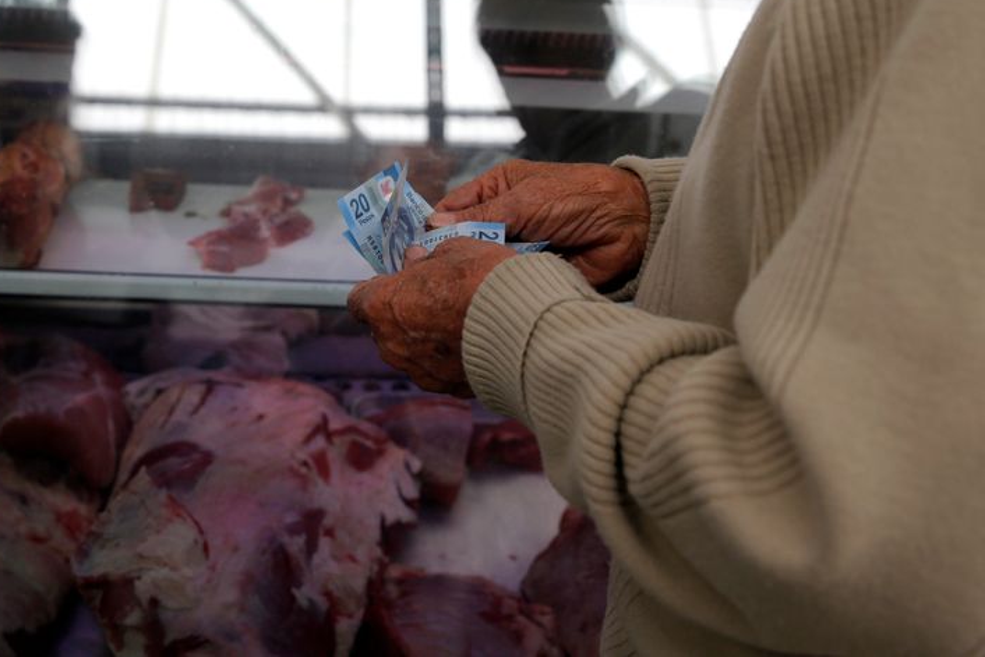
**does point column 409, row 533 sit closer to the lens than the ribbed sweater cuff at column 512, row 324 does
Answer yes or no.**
No

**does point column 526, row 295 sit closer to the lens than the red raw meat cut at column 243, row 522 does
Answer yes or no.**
Yes

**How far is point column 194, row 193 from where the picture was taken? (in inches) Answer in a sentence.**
From the lens, point column 194, row 193 is about 56.5 in away.

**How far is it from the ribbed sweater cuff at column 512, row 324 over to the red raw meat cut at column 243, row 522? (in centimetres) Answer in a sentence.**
The 3D distance between the ribbed sweater cuff at column 512, row 324 and the red raw meat cut at column 243, row 522 comes to 45.8 cm.

